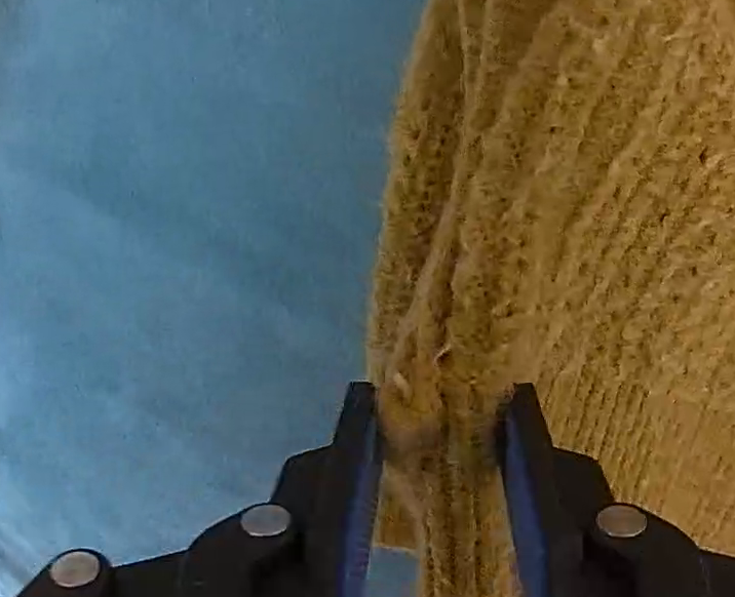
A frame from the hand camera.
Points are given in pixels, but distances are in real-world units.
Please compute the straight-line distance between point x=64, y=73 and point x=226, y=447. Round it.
around 18 centimeters
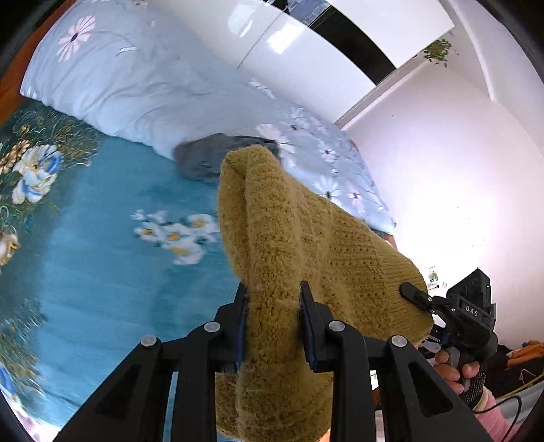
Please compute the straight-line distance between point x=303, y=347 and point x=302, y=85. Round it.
around 176 centimeters
